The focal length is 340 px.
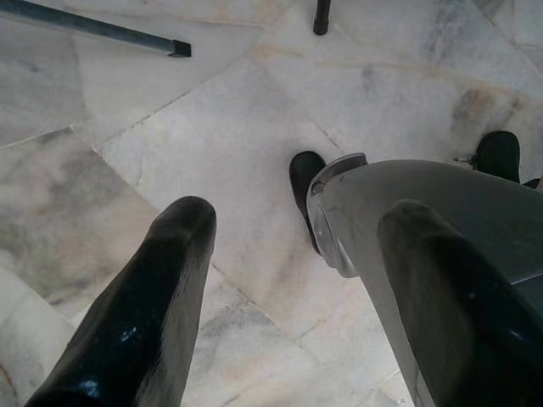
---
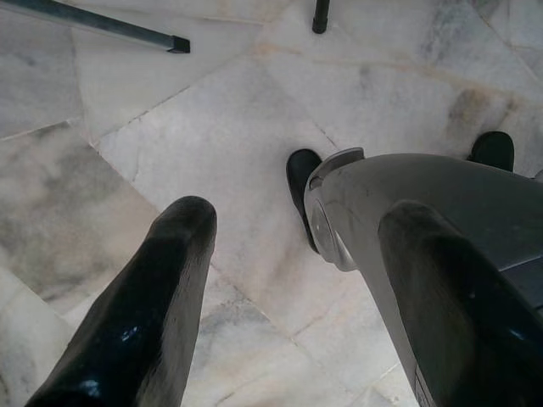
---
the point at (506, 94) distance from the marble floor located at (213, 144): 50.1 centimeters
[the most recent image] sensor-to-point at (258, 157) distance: 59.7 centimeters
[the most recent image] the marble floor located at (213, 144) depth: 59.3 centimeters
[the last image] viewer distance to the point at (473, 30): 56.0 centimeters
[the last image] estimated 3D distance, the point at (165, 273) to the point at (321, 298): 60.5 centimeters
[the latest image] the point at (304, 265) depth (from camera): 62.7 centimeters
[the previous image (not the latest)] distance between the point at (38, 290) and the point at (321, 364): 55.6 centimeters
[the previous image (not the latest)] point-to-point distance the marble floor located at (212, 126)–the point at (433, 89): 37.3 centimeters
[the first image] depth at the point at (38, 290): 64.8 centimeters
